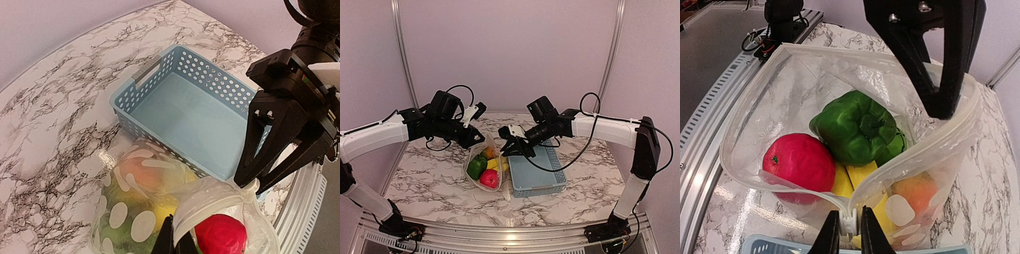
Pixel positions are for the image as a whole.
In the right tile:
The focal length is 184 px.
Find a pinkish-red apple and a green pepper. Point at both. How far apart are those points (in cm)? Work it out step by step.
Pinkish-red apple: pixel (799, 161), depth ≈ 15.4 cm
Green pepper: pixel (856, 127), depth ≈ 16.2 cm
Difference in the image plane ≈ 5.7 cm
Depth difference = 16.2 − 15.4 = 0.8 cm
Straight-line distance = √(difference in the image plane² + depth difference²) = √(5.7² + 0.8²) = 5.8 cm
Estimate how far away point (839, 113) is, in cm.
16.0
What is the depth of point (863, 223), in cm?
8.1
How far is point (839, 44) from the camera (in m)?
0.477
